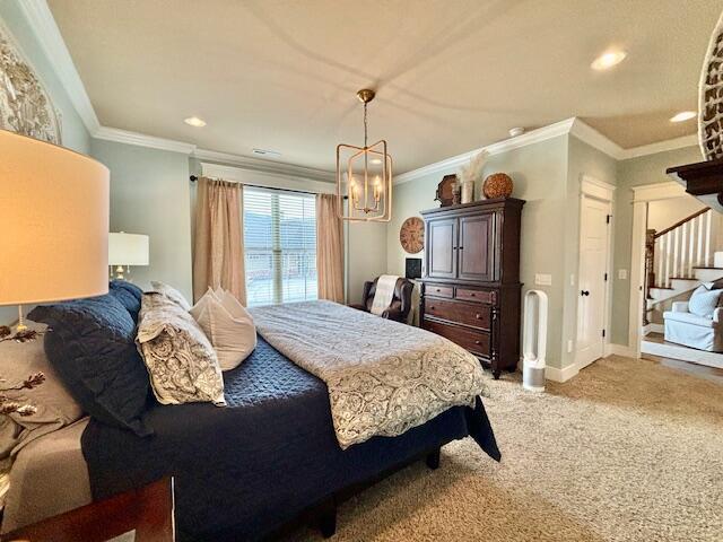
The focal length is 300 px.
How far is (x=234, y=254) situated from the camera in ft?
12.8

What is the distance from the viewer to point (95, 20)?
1695 mm

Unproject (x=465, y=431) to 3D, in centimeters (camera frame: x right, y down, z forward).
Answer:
(66, 102, 189)

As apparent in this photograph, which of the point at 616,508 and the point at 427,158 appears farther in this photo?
the point at 427,158

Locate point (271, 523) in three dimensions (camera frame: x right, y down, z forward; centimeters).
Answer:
(-38, 106, 126)

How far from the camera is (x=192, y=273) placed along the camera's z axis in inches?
146

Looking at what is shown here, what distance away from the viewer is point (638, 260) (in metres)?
3.68

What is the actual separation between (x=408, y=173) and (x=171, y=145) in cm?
327

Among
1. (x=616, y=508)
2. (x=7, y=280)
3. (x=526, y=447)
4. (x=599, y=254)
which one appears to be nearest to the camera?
(x=7, y=280)

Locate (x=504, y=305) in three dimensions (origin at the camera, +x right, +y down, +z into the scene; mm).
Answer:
(1539, 371, 3227)

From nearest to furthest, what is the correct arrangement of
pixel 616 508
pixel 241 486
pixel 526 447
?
pixel 241 486, pixel 616 508, pixel 526 447

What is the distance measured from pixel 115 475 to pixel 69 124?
2.67 metres

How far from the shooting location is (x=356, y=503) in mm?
1626

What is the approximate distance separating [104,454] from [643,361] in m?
5.08

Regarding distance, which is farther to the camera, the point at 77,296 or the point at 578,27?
the point at 578,27

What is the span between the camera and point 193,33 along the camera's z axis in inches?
69.9

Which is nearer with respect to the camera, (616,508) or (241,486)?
(241,486)

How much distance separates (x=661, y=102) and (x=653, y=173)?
1.33m

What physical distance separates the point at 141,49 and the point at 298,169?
2678 millimetres

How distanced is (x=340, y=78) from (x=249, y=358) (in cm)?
206

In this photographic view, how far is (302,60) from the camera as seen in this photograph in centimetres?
202

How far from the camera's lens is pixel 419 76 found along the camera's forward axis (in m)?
2.19

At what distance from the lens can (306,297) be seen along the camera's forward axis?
4652mm
